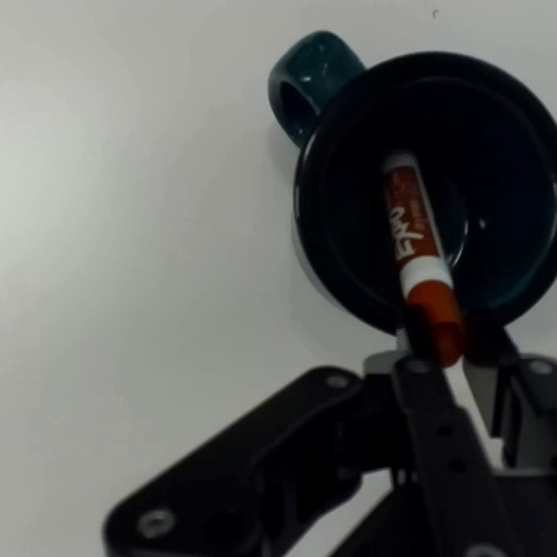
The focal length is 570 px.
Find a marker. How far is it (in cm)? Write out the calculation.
Location: (425, 281)
Edge pixels: (397, 265), (444, 252)
Apparent size = √((444 - 397)² + (265 - 252)²) = 49 px
Physical size ≈ 1.8 cm
Depth = focal length · physical size / apparent size = 570 · 1.8 / 49 = 20.9 cm
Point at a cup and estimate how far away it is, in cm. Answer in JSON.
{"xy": [435, 103], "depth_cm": 21.8}
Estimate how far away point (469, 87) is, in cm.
20.5
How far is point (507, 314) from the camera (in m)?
0.209
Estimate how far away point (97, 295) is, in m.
0.269
